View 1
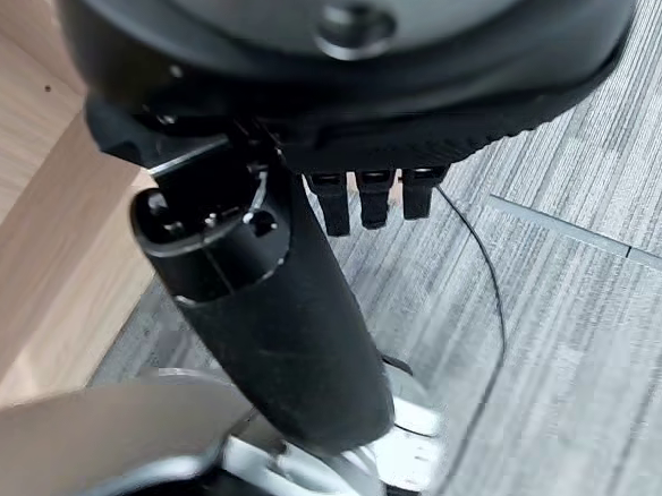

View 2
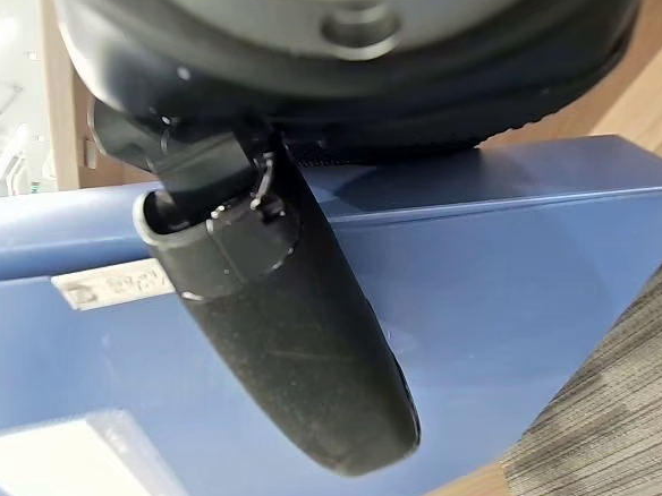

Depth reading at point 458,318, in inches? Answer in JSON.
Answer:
{"answer_in": 5}
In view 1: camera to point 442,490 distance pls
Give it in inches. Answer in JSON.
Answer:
{"answer_in": 19}
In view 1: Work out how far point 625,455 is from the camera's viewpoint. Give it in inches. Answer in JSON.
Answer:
{"answer_in": 18}
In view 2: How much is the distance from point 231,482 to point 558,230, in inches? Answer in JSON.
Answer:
{"answer_in": 7}
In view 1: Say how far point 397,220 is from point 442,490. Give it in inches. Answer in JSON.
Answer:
{"answer_in": 17}
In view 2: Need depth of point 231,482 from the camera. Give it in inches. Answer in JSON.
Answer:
{"answer_in": 6}
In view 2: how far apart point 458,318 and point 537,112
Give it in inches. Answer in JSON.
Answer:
{"answer_in": 3}
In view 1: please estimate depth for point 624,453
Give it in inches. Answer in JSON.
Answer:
{"answer_in": 18}
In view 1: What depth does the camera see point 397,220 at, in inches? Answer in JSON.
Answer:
{"answer_in": 24}
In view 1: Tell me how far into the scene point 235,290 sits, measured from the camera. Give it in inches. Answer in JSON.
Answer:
{"answer_in": 3}
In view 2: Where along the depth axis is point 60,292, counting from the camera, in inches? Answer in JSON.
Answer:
{"answer_in": 3}
